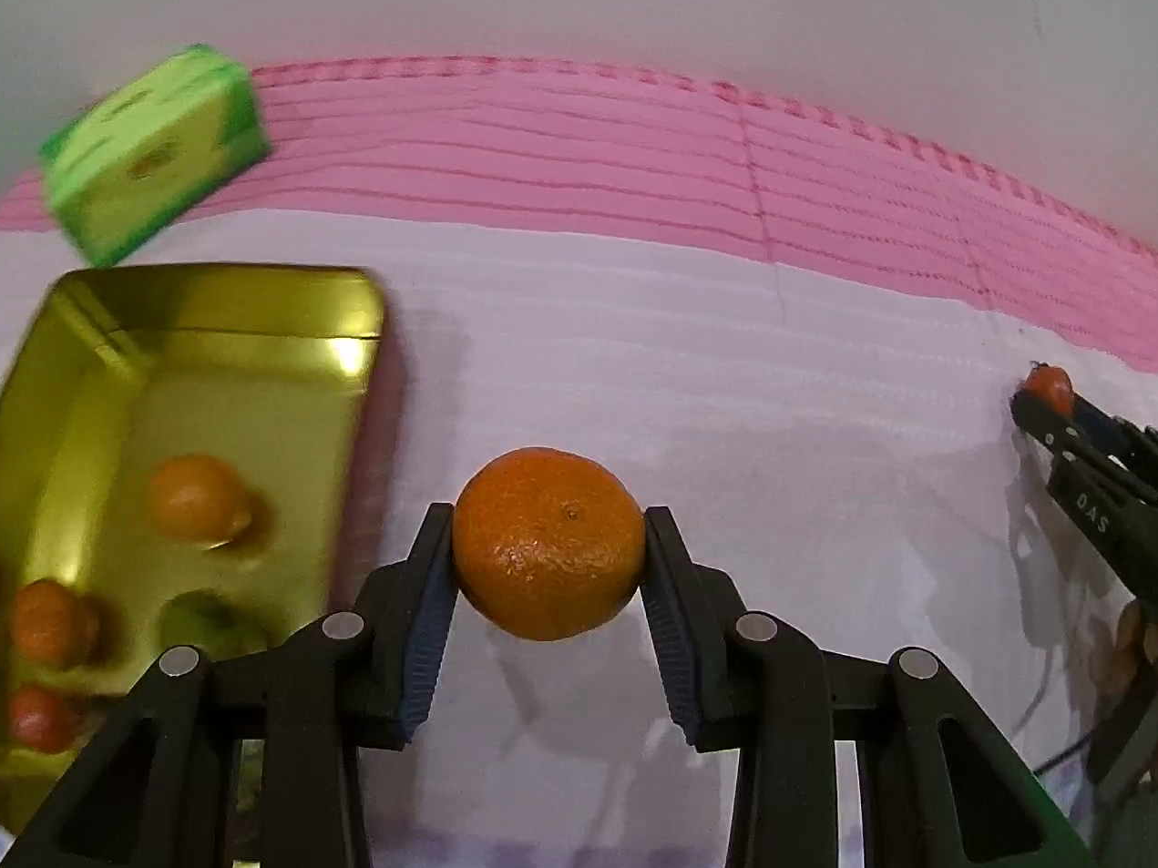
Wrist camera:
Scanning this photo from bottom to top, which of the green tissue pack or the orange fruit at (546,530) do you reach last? the green tissue pack
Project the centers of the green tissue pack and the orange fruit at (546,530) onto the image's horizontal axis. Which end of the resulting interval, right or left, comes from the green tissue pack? left
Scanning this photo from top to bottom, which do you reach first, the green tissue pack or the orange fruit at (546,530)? the green tissue pack
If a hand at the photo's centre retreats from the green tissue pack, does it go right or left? right
